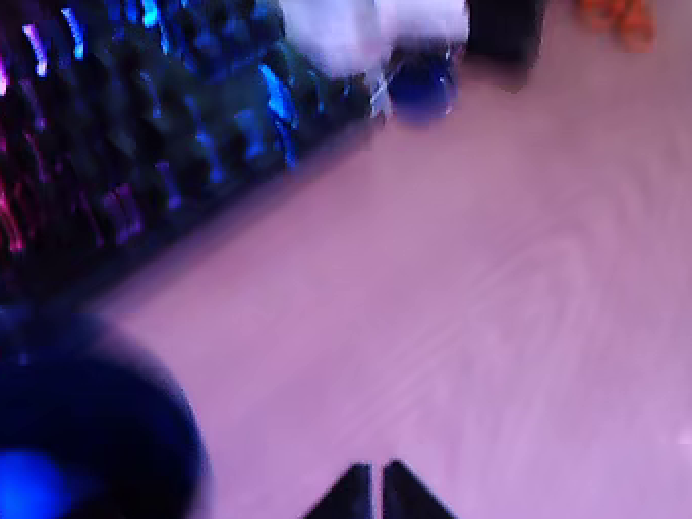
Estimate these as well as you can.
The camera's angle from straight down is 40°.
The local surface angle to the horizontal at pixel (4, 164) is 6°.
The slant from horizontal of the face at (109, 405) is 87°.
